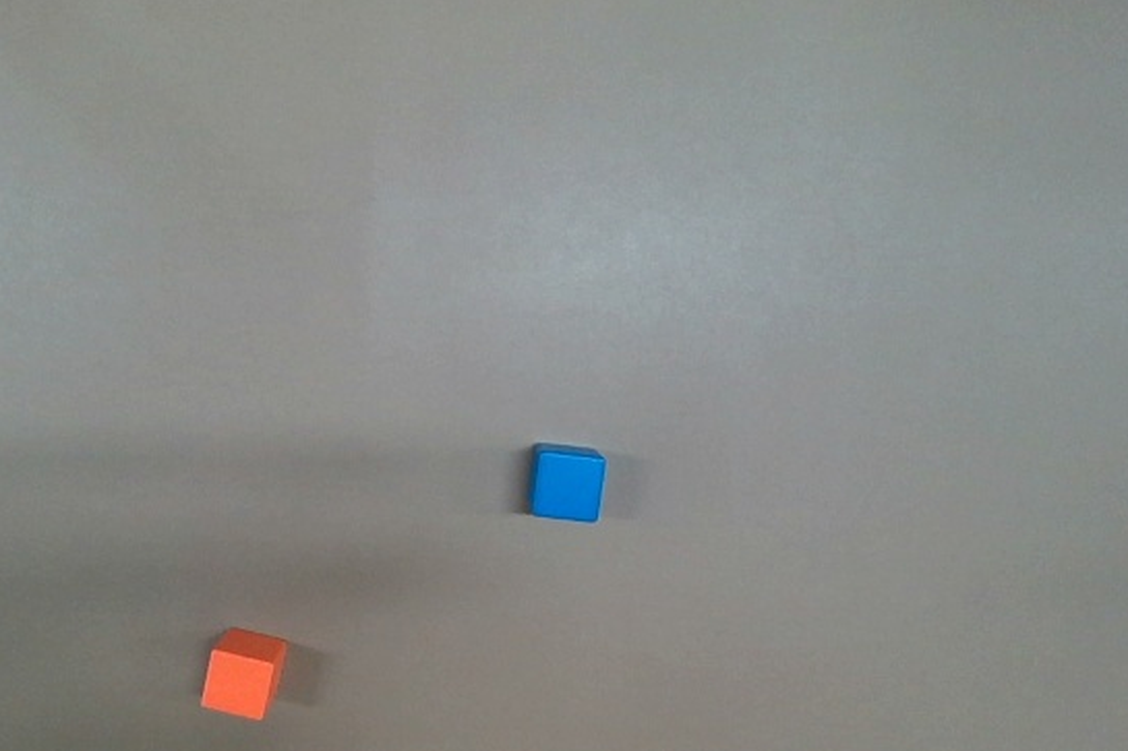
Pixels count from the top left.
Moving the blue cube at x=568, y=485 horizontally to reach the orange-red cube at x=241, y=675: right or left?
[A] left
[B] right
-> A
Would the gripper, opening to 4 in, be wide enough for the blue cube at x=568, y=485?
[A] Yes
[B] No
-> A
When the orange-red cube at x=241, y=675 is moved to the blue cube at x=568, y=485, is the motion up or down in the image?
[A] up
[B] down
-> A
